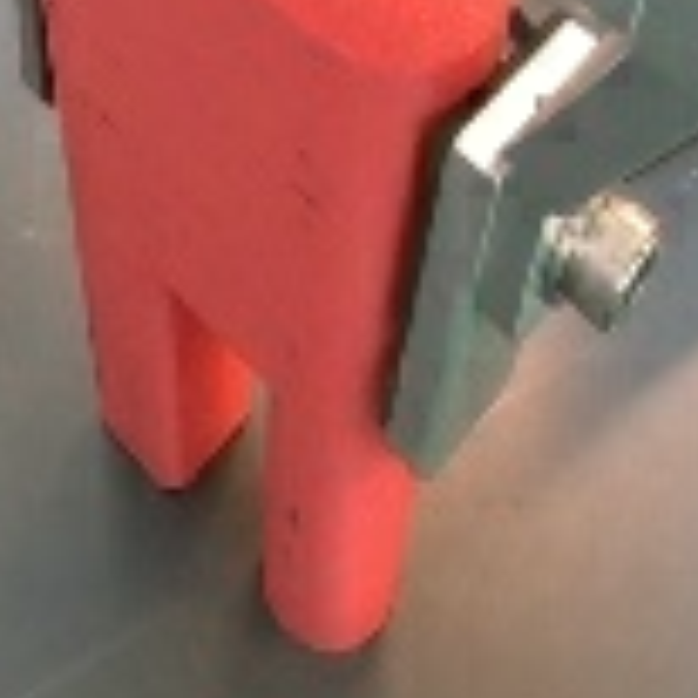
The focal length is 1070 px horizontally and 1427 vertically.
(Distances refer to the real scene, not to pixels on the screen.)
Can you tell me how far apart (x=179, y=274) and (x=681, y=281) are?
0.385 ft

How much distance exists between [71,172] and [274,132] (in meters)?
0.054

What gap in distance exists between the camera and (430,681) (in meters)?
0.184

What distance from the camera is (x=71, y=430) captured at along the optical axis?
0.662 feet

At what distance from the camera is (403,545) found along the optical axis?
0.185m

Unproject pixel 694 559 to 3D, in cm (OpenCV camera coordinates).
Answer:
(6.1, 2.8, 19.9)

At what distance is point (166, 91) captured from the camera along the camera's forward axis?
135 millimetres

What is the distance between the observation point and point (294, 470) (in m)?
0.160

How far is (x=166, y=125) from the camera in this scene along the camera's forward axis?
13.9 cm

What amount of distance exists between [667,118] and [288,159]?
0.041 m

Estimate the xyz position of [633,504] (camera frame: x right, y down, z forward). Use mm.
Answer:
(51, 22, 204)

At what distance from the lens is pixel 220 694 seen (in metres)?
0.180

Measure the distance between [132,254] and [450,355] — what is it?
0.057 m

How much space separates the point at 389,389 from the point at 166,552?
2.51 inches

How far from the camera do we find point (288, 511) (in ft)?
0.556

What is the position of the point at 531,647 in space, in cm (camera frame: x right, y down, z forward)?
(3.1, 3.9, 18.9)

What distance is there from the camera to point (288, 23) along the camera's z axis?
0.114 meters
